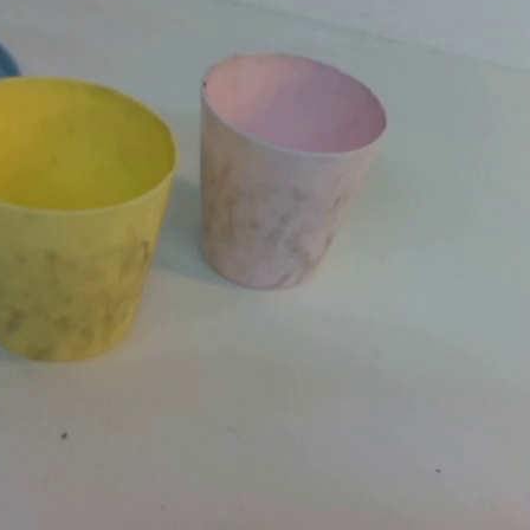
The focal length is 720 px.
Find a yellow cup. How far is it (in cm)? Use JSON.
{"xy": [53, 215], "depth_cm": 24.4}
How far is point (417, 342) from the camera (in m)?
0.386
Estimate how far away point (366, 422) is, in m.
0.338
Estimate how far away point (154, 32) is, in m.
0.585
